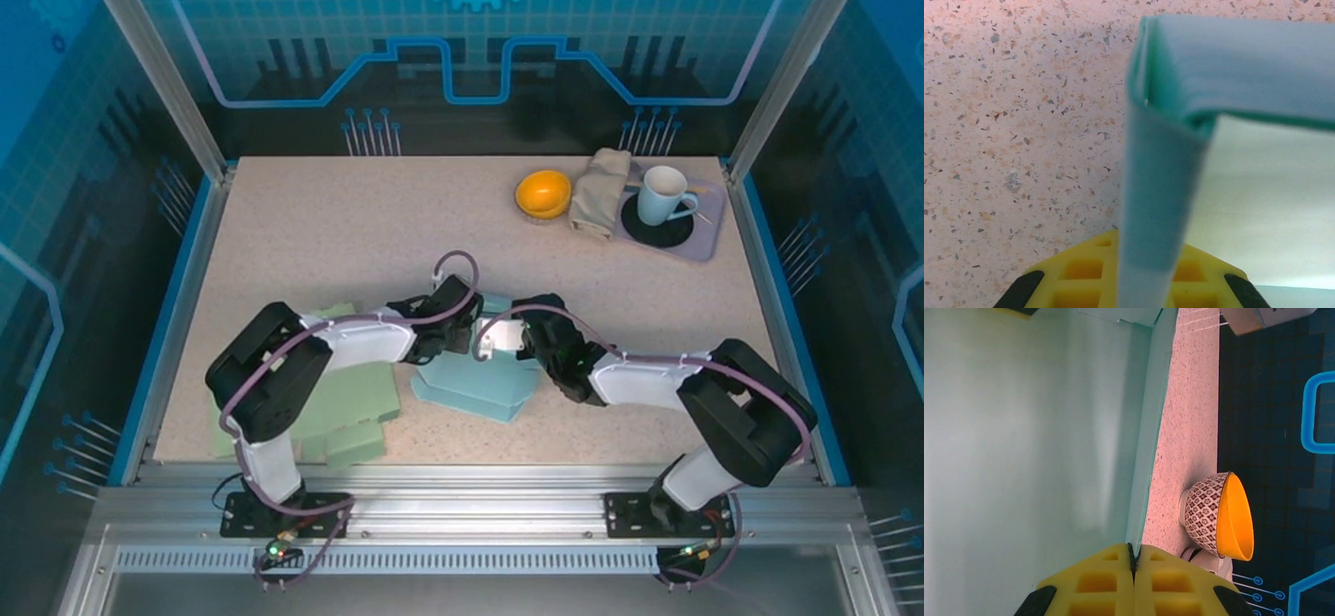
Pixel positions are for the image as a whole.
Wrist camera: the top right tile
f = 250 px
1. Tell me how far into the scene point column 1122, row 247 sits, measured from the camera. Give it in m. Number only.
0.076
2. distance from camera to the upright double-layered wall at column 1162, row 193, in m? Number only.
0.109
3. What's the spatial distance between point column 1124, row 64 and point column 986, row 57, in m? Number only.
0.067
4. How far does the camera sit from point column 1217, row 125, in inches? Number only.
4.4
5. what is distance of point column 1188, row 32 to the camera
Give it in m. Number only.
0.120
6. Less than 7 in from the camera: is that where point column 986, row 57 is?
Yes.
